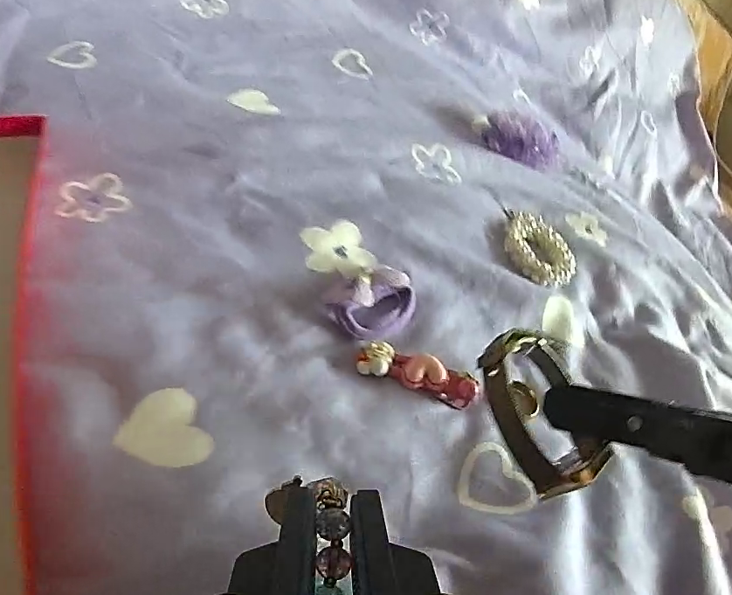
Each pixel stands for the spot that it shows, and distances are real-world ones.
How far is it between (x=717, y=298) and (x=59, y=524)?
0.567 meters

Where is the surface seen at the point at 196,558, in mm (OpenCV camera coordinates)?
(-57, 87, 160)

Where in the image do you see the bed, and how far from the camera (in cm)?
[196,58], 38.6 cm

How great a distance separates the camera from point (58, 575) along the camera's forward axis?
14.1cm

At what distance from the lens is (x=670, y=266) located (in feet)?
1.492

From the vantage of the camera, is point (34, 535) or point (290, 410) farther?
point (290, 410)

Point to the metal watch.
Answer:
(533,424)

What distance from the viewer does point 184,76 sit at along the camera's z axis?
1.194 ft

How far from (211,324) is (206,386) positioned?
0.114ft

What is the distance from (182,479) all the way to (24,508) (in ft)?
0.199

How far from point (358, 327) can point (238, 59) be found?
0.277 m

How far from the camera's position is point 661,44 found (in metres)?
0.688

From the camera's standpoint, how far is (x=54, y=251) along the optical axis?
0.794ft

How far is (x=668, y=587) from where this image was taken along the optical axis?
19.9 cm

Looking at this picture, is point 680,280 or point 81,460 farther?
point 680,280

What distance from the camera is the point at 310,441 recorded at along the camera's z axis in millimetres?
214

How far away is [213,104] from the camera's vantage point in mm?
352

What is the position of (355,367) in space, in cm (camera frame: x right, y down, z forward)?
(-0.5, 3.2, 25.0)

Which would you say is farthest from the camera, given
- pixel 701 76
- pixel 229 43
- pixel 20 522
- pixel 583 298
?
pixel 701 76
